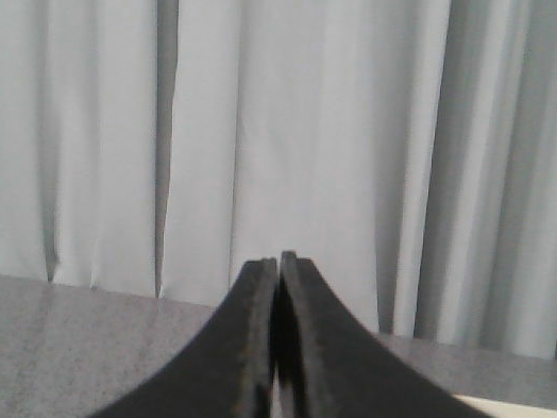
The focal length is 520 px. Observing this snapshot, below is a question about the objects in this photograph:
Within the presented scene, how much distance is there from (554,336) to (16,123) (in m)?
0.720

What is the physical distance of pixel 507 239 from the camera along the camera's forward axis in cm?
68.3

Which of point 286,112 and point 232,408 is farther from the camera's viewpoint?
point 286,112

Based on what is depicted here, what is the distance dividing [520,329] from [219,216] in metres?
0.400

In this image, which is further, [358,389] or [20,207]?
[20,207]

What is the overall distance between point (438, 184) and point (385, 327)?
0.196 meters

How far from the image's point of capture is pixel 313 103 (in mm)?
644

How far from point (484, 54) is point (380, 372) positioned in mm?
649

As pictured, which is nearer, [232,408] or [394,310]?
[232,408]

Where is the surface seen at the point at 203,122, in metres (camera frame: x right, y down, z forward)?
(-0.091, -0.104, 0.626)

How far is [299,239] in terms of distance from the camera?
0.664m

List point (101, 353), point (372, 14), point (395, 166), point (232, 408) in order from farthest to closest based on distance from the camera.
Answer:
point (395, 166)
point (372, 14)
point (101, 353)
point (232, 408)

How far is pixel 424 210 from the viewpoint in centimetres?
65.1

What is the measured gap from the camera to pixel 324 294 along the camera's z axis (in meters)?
0.102

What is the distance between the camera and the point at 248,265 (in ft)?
0.394

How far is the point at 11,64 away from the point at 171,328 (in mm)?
382

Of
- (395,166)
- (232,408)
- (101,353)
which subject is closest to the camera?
(232,408)

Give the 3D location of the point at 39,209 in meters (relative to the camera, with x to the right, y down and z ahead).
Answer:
(-0.305, 0.000, 0.672)

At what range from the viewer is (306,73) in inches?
25.27

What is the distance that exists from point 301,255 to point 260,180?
10.9 centimetres

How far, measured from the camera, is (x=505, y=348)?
68.3 centimetres

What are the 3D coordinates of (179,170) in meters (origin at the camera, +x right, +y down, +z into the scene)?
(-0.122, -0.047, 0.636)

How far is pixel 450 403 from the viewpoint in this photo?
0.213 ft
